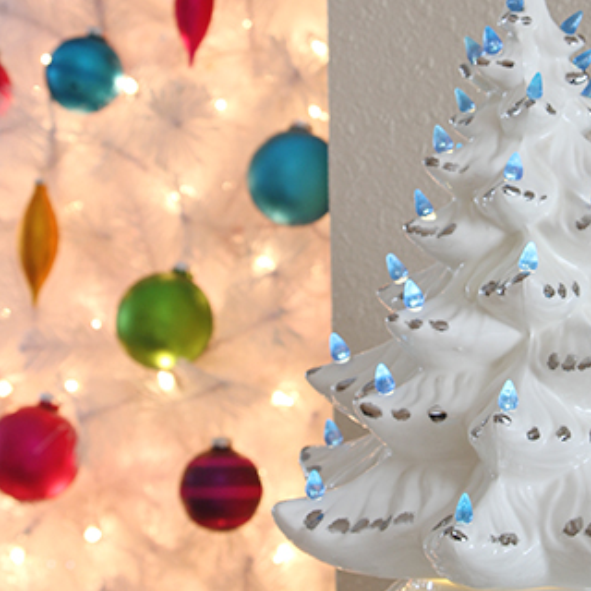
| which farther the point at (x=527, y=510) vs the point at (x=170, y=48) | the point at (x=170, y=48) |
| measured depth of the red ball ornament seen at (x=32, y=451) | 1.54 m |
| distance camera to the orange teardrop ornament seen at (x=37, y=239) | 1.58 m |
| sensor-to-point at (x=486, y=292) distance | 1.16 m |
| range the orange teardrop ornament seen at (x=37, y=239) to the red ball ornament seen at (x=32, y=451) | 0.16 m |
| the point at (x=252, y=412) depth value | 1.53 m |
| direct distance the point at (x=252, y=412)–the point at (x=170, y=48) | 0.27 m |
